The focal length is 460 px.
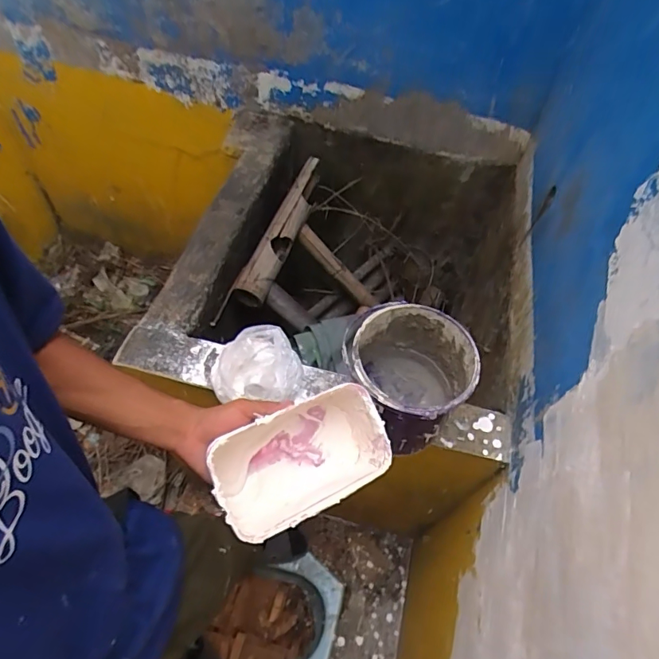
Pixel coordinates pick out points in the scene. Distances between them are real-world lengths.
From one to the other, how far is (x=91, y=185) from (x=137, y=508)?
159.0cm

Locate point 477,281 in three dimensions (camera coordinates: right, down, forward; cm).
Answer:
(54.3, -17.5, 170.1)

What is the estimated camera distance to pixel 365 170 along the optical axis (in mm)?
1485

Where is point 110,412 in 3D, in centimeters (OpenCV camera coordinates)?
(-23.2, 8.9, 49.5)

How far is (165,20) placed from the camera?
1.223 m

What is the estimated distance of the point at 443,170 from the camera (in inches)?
55.56

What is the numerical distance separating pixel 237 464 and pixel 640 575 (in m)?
0.403

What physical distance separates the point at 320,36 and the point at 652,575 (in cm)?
125.5

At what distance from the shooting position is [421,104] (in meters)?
1.255

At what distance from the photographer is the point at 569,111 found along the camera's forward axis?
104.5cm

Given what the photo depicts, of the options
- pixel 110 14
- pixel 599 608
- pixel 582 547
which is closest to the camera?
pixel 599 608

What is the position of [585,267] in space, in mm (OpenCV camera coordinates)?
(406, -97, 730)

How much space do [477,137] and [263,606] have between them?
1.451 m

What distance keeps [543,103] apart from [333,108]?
555mm

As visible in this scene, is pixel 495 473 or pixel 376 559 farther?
pixel 376 559

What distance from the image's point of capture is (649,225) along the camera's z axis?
21.76 inches

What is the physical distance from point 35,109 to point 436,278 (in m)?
1.483

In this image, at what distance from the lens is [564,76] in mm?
1136

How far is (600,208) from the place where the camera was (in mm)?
740

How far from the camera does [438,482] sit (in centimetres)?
93.1

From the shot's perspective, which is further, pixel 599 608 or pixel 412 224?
pixel 412 224

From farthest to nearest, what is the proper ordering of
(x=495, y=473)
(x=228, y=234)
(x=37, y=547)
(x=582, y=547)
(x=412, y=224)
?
(x=412, y=224)
(x=228, y=234)
(x=495, y=473)
(x=582, y=547)
(x=37, y=547)

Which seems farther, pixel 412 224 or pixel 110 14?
pixel 412 224
